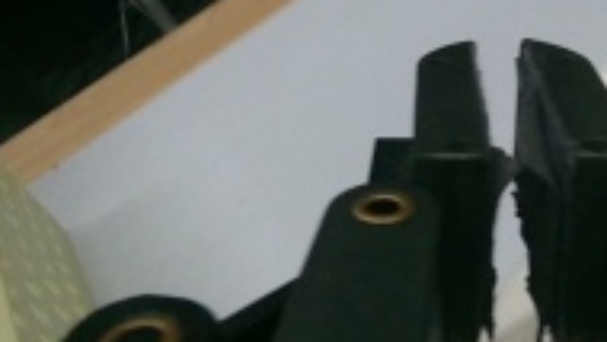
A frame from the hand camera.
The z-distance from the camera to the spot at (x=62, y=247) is 13 in.
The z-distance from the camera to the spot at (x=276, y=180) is 13 in.
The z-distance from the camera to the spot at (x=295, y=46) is 15 in.
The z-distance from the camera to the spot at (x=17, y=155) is 18 in.
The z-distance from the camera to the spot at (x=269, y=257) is 11 in.
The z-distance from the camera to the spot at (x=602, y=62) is 11 in.
